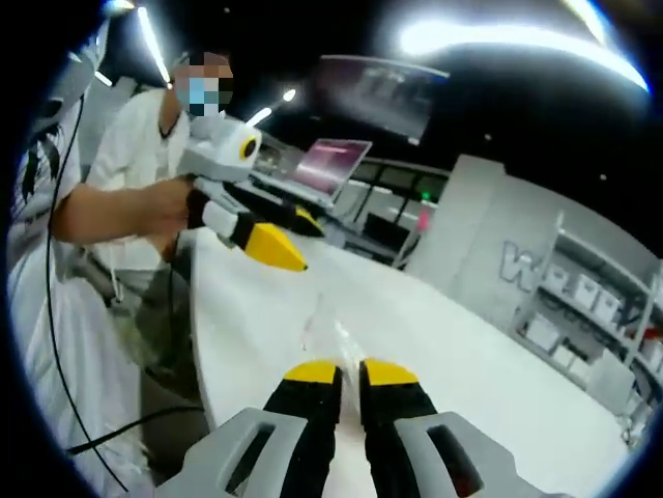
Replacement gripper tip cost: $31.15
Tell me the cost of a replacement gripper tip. A replacement gripper tip costs $31.15.
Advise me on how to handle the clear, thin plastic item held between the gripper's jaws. Grip it gently but firmly so the thin plastic neither tears nor slips out.
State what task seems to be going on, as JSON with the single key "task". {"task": "handling a clear plastic item over a table with a gripper"}
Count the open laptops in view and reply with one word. One
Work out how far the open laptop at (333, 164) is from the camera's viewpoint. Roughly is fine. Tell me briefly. 0.58 metres.
